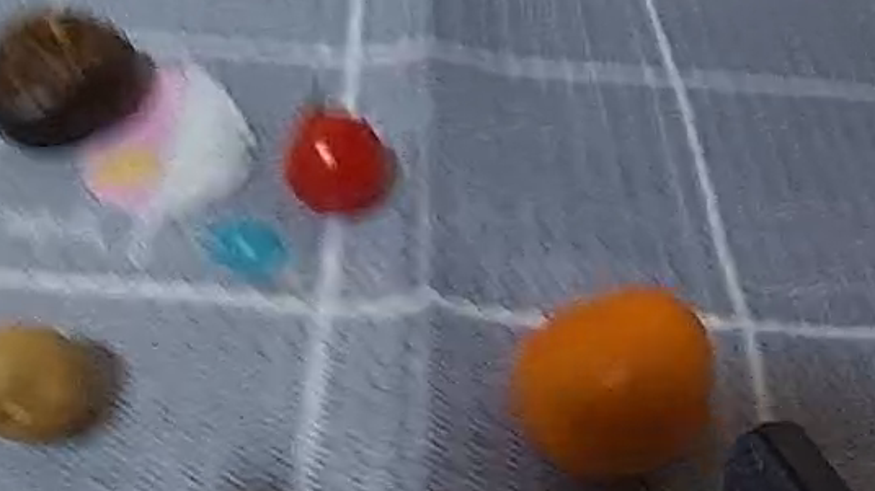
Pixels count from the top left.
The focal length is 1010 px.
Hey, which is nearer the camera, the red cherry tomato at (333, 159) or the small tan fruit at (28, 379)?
the small tan fruit
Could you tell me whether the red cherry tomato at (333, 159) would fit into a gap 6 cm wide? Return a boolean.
true
